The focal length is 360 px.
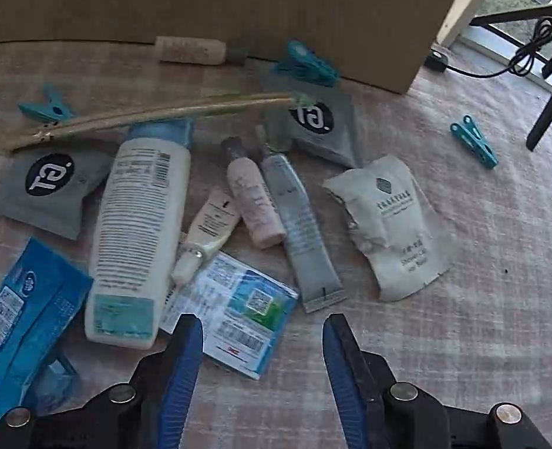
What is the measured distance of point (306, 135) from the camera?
23.7cm

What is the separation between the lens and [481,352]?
220 millimetres

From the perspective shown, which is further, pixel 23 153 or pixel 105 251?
pixel 23 153

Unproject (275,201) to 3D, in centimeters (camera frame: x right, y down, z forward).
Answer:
(0.0, -1.4, 21.9)

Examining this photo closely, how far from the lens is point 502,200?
10.93 inches

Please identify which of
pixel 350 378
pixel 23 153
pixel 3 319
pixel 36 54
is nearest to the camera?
pixel 350 378

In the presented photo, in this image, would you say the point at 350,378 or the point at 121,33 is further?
the point at 121,33

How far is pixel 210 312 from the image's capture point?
18.7cm

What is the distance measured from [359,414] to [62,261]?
6.79 inches

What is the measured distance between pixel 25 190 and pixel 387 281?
23.7 centimetres

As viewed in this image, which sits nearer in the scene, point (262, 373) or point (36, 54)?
point (262, 373)

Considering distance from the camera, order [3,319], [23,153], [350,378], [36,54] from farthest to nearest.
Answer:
1. [36,54]
2. [23,153]
3. [3,319]
4. [350,378]

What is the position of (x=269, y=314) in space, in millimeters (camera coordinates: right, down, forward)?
(-3, 49, 195)

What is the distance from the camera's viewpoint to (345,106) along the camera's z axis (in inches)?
10.69

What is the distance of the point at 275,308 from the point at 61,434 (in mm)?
144

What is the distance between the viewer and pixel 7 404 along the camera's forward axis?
131 mm

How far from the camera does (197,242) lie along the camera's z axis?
0.189 m

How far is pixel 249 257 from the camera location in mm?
212

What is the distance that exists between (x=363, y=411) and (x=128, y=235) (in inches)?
5.54

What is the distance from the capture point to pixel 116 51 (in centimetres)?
25.1

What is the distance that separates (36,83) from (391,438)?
12.31 inches

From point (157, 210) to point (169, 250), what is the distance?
22mm

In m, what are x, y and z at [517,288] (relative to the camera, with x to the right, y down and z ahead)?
(0.200, 0.052, 0.247)
